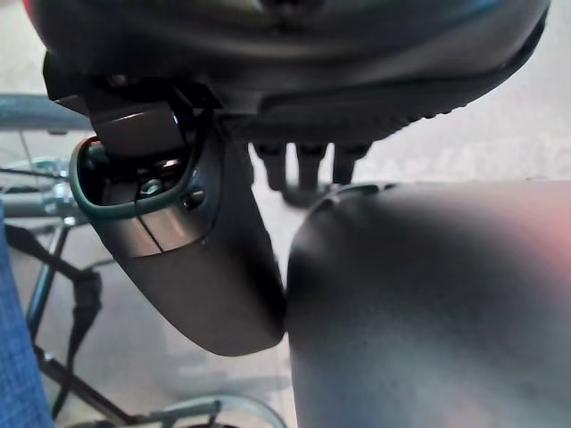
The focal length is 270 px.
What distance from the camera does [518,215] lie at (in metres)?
0.064

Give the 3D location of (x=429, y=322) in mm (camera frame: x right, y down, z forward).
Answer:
(33, 22, 60)

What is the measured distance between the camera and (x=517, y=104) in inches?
22.15

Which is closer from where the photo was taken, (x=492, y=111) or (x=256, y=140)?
(x=256, y=140)

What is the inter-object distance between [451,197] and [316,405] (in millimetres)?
68

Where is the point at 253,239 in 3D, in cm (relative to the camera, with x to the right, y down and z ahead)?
(-0.8, 0.4, 7.0)

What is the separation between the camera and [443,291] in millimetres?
65

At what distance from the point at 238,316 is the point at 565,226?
8.3 centimetres

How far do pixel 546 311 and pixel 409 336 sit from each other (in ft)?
0.105

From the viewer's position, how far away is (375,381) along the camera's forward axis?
0.064 m

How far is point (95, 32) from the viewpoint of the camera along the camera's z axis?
0.131 feet

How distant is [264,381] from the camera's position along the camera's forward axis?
59.1 centimetres

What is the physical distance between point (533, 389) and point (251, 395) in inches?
25.95

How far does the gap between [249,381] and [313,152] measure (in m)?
0.585

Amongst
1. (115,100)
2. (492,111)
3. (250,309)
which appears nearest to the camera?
(115,100)

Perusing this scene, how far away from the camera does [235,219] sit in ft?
0.208

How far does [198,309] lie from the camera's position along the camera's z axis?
0.072 meters

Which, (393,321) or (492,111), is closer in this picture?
(393,321)

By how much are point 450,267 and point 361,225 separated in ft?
0.086

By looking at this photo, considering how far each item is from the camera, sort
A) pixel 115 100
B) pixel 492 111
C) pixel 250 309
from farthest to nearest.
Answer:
pixel 492 111 → pixel 250 309 → pixel 115 100

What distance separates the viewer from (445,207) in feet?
0.244

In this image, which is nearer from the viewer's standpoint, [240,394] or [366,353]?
[366,353]

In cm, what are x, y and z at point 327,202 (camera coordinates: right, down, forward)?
(1.7, -0.7, 10.3)
